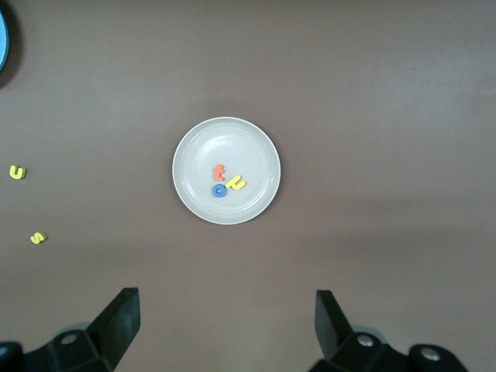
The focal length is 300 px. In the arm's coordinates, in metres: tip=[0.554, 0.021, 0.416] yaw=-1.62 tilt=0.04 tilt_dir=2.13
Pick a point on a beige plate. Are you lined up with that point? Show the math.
Beige plate: at (202, 155)
Going straight down, the gripper lands at: (249, 188)
Offset right in the image ≈ -0.086 m
Offset up in the image ≈ 0.065 m
Image right, in the arm's axes = (cos(yaw), sin(yaw)) = (cos(-1.62), sin(-1.62)) = (-0.049, -0.999)
Image up, in the arm's axes = (-sin(yaw), cos(yaw)) = (0.999, -0.049)
Move = offset right * image right + offset up * image up = -0.086 * (-0.049, -0.999) + 0.065 * (0.999, -0.049) = (0.069, 0.083) m
Goal = tip + move = (0.554, 0.021) + (0.069, 0.083) = (0.623, 0.104) m
Distance to move = sqrt(0.069^2 + 0.083^2) = 0.108 m
Lined up (within 0.02 m)? 0.108 >= 0.02, so no
